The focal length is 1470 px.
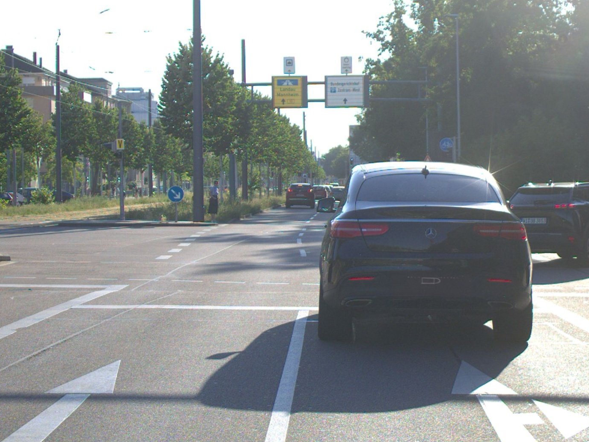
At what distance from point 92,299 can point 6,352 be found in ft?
19.9

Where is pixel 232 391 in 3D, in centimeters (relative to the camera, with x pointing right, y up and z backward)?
(-46, -125, -1083)

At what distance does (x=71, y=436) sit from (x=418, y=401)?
267 centimetres

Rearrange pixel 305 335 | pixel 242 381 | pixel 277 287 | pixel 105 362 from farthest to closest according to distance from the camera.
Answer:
pixel 277 287
pixel 305 335
pixel 105 362
pixel 242 381

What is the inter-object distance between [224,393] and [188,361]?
1.77 meters

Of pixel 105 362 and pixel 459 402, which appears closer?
pixel 459 402

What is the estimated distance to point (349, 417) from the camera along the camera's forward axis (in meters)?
9.66

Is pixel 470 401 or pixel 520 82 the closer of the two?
pixel 470 401

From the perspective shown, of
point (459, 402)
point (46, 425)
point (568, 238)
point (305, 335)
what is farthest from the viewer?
point (568, 238)

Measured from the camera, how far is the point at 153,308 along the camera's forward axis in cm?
1779

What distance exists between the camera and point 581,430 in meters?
9.16

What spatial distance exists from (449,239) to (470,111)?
2257 inches

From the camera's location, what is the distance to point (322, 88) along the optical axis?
77.0 m

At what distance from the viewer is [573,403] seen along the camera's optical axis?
1030 centimetres

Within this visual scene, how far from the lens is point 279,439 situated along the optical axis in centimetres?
878

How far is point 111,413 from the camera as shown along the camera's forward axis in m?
9.63

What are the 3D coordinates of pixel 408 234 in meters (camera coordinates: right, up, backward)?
(1.01, -0.12, -12.99)

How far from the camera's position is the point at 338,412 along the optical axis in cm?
979

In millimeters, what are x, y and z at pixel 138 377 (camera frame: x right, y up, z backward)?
(-1221, -1213, -11457)

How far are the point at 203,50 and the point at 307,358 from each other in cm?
5028

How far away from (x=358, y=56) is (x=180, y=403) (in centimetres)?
6778

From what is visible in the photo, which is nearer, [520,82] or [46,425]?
[46,425]

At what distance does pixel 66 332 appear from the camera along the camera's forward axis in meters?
14.9
